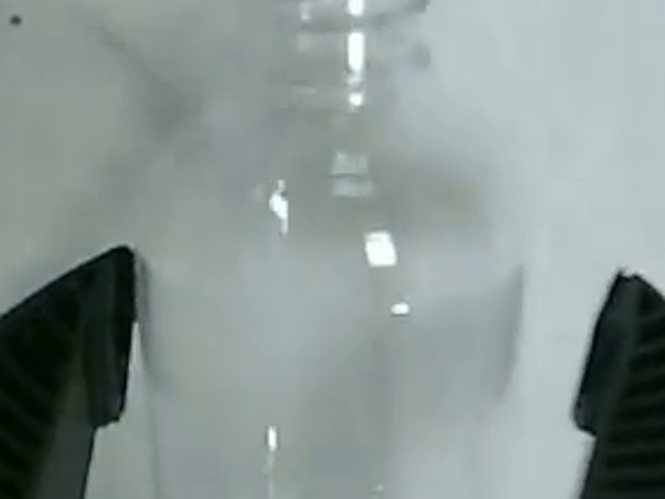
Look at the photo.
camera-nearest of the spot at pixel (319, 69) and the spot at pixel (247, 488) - the spot at pixel (319, 69)
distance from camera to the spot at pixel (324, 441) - 15.6 cm
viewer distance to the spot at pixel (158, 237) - 14.0 cm
